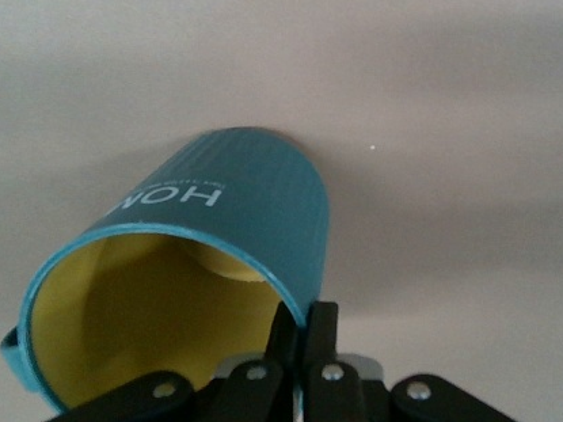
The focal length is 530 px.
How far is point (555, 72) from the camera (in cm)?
21.6
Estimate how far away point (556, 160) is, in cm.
22.8
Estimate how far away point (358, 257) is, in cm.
24.4
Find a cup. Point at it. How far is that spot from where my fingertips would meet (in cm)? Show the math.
Where the fingertips would meet: at (310, 334), depth ≈ 16.4 cm
Cup: at (174, 282), depth ≈ 21.9 cm
Ahead = object depth - fingertip depth = 21.9 - 16.4 = 5.5 cm
Right of the fingertips ≈ -6.1 cm
Down from the fingertips ≈ -0.1 cm
Distance = √(ahead² + right² + down²) = √(5.5² + (-6.1)² + (-0.1)²) = 8.2 cm
